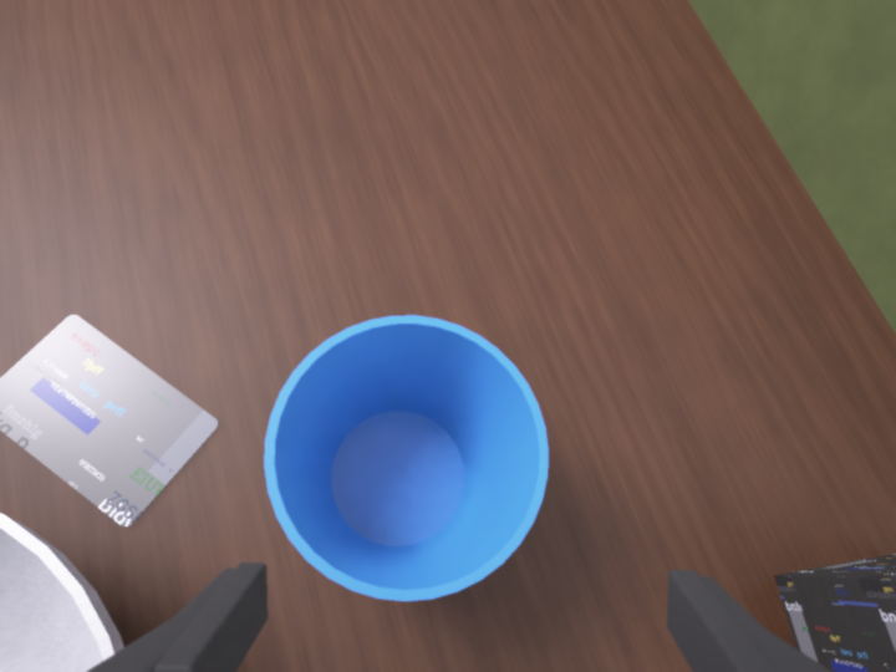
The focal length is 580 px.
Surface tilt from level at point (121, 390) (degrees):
0°
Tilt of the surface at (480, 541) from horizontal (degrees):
79°
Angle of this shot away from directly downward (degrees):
22°
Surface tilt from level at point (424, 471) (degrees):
0°
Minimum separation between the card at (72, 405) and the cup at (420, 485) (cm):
5 centimetres
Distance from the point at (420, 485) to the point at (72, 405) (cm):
15 centimetres
